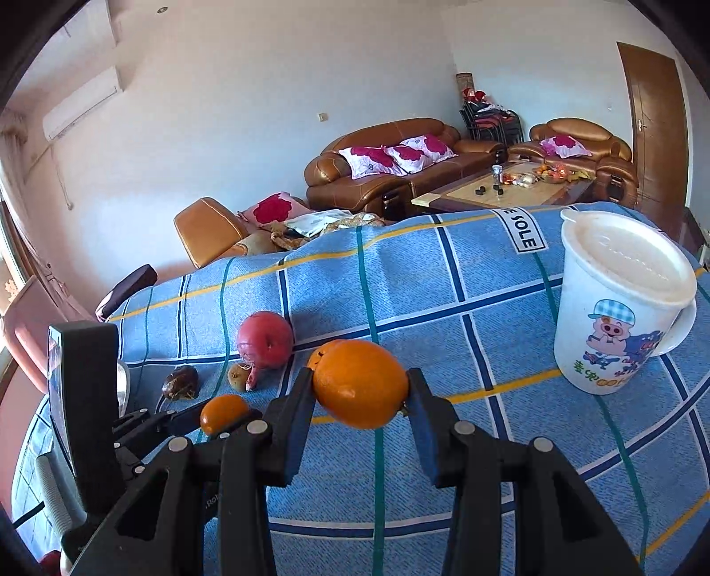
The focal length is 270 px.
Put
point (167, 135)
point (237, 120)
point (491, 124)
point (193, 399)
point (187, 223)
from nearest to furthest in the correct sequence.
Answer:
point (193, 399), point (187, 223), point (167, 135), point (237, 120), point (491, 124)

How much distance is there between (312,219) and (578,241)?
57.70 inches

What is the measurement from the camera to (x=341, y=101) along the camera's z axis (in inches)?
88.54

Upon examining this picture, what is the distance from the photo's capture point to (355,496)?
0.130 meters

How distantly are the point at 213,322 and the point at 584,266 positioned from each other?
323 mm

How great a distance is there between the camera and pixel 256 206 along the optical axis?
71.62 inches

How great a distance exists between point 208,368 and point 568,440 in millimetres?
323

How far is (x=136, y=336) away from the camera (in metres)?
0.301

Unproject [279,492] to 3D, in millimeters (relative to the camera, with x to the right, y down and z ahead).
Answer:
(-50, 121, 140)

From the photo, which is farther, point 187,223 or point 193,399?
point 187,223

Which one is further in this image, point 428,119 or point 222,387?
point 428,119

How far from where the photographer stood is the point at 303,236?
4.165 feet

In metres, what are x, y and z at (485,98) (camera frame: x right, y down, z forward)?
(1.800, -2.926, 2.697)

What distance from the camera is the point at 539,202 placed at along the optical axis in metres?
1.061

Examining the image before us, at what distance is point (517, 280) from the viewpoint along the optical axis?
0.654 feet

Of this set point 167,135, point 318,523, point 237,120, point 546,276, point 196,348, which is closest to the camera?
point 318,523

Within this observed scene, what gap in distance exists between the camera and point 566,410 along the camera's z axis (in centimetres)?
12.9

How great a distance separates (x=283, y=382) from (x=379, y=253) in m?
0.138

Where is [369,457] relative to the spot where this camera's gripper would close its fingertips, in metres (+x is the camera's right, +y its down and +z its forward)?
(0.006, 0.057, 0.019)

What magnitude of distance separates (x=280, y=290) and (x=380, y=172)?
6.875 feet

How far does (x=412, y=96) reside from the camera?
103.37 inches

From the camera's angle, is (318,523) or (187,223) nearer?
(318,523)

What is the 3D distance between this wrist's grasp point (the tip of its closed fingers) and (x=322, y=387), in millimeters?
31

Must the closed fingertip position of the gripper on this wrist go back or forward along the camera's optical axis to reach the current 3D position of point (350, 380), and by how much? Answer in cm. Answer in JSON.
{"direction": "back", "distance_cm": 2.9}

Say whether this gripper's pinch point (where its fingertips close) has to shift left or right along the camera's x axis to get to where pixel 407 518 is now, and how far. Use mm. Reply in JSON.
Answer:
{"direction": "right", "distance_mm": 25}

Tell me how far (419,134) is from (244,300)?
3.054 meters

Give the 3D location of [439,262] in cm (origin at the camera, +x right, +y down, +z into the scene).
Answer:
(6.9, -3.7, 22.3)
